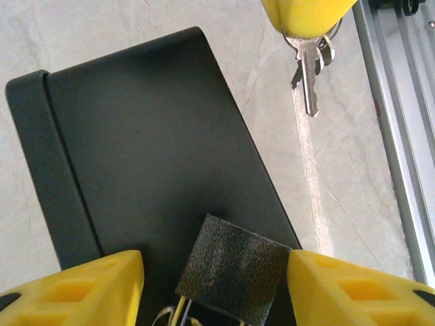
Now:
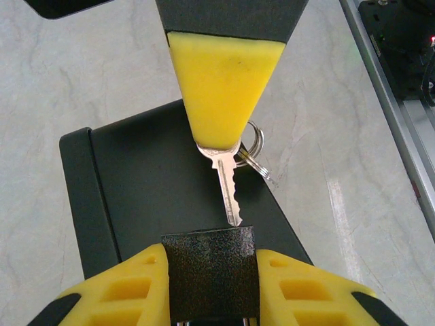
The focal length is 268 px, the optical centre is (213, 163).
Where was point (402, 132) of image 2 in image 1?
[372, 47]
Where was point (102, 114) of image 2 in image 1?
[35, 34]
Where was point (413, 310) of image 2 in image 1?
[361, 216]
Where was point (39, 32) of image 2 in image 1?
out of view
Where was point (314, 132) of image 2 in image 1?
[283, 50]
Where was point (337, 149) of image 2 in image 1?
hidden
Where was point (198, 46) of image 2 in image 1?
out of view
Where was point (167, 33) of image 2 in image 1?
moved
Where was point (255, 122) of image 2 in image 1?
[220, 40]
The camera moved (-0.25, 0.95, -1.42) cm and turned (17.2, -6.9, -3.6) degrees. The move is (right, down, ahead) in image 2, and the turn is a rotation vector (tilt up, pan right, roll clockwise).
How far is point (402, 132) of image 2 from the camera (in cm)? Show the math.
In image 1: (372, 47)
Lens distortion: small
Corrected for the turn = (372, 47) rotated by (-17.2, 6.9, 3.6) degrees = (409, 139)
Disparity in x = 409 - 402 = 7 px, too small to triangulate
Depth: about 32.7 cm
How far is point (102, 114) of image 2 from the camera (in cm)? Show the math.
In image 1: (35, 34)
Lens distortion: small
Corrected for the turn = (35, 34) rotated by (-17.2, 6.9, 3.6) degrees = (96, 120)
Disparity in x = 96 - 102 = -6 px, too small to triangulate
Depth: about 36.8 cm
